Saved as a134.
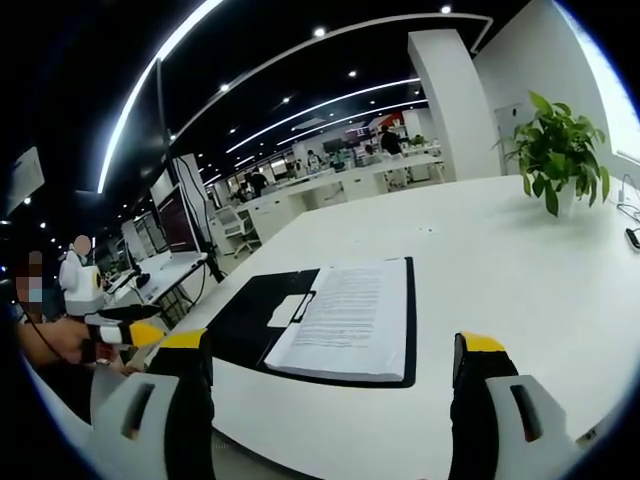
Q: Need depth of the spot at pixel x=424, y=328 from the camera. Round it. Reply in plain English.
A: I'd estimate 11 inches.
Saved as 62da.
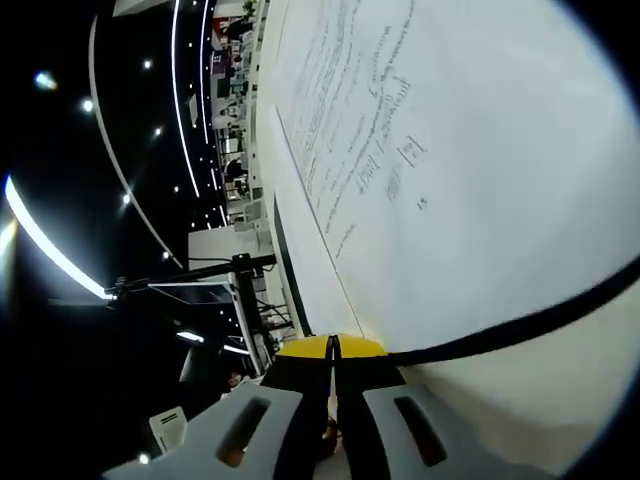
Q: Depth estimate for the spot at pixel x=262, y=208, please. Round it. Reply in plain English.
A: Looks like 124 inches.
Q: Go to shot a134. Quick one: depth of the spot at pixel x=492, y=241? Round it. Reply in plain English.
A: That's 16 inches.
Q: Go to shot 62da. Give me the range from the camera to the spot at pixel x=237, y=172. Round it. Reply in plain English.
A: The spot at pixel x=237, y=172 sits about 165 inches away.
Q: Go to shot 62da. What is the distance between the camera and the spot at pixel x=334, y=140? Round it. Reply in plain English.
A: I'd estimate 3 inches.
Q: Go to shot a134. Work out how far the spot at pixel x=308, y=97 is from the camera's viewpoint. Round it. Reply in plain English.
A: Looks like 160 inches.
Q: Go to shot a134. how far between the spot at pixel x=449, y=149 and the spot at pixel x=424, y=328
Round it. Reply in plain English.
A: They're about 109 inches apart.
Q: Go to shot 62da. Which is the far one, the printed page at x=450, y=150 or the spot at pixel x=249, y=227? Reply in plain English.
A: The spot at pixel x=249, y=227 lies farther out.
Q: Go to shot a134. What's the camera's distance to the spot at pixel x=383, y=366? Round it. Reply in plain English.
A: Maybe 9 inches.
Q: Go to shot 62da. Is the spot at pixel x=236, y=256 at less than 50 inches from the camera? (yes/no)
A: yes
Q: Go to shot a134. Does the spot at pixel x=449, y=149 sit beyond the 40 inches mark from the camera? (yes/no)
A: yes
